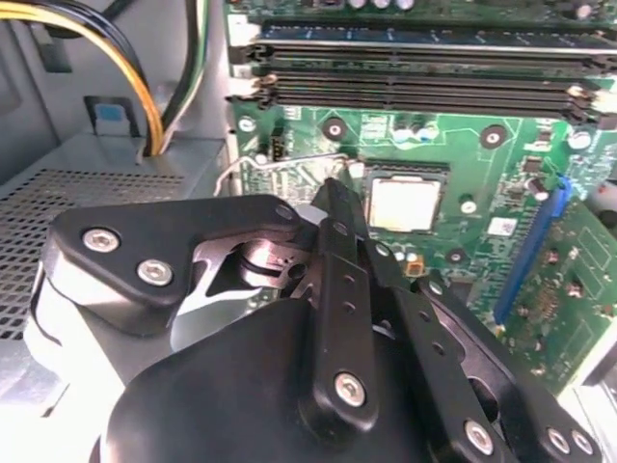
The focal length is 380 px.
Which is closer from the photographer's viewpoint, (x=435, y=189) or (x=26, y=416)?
(x=26, y=416)

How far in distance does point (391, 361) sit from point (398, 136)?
0.12 metres

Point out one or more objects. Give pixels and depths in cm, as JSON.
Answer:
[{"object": "cpu", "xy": [405, 203], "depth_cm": 20.0}]

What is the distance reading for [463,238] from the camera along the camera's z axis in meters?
0.22

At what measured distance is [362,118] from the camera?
183 mm

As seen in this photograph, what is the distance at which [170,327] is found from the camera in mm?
76

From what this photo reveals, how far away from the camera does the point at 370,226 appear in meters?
0.22

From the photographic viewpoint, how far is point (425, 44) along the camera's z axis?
13.2 centimetres

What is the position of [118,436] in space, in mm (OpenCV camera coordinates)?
(-26, 29, 52)

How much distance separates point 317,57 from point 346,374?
0.452 ft

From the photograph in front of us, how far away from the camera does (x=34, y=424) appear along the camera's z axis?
9.0 centimetres

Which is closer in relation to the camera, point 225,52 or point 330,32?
point 330,32

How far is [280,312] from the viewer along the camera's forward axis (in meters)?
0.09

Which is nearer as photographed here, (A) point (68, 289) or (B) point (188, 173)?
(A) point (68, 289)

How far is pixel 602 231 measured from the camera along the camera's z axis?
15.6 centimetres

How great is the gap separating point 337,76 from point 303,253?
0.09 metres

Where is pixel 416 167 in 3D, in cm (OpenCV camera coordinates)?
(5.5, -3.1, 19.2)

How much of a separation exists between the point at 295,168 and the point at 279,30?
0.234 feet
